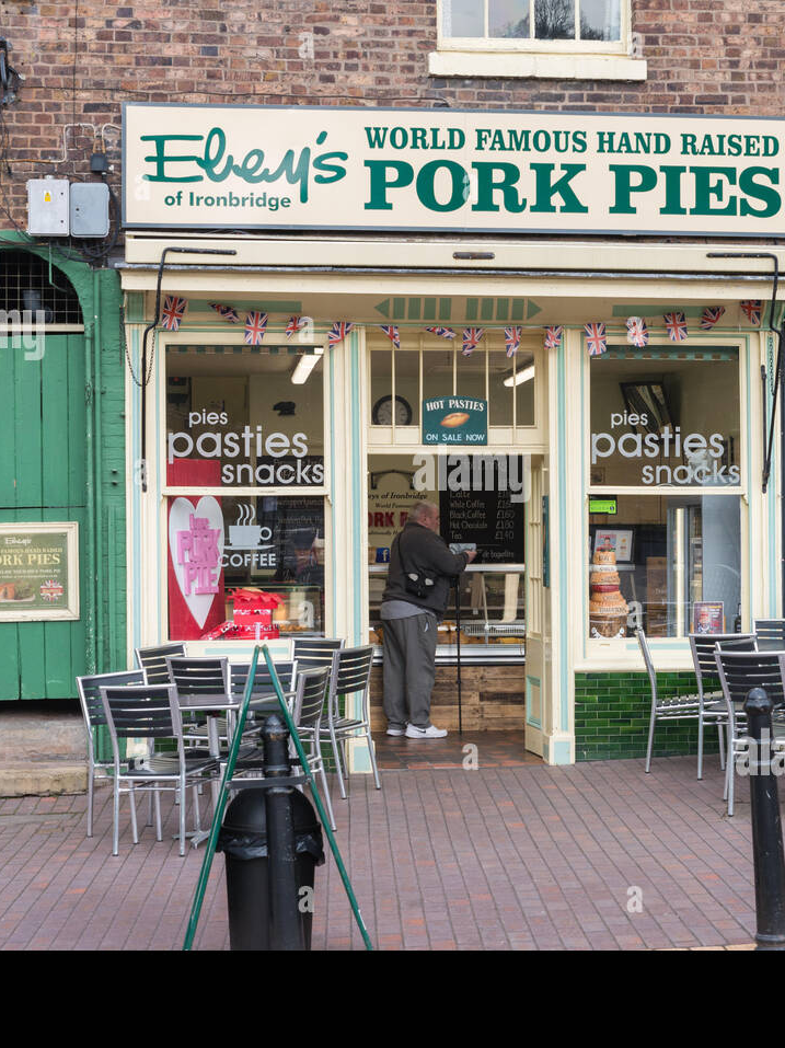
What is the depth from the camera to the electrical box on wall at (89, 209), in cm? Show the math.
Edge pixels: (89, 182), (89, 237)
Real span across the line of sight ≈ 35.8 cm
Apparent span = 237 - 182 = 55 px
Focal length ≈ 1350 px
Distance = focal length × real span / apparent span = 1350 × 35.8 / 55 = 878.7 cm
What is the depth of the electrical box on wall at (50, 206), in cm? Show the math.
Edge pixels: (47, 178), (47, 236)
Real span across the line of sight ≈ 38.1 cm
Apparent span = 236 - 178 = 58 px
Distance = focal length × real span / apparent span = 1350 × 38.1 / 58 = 886.8 cm
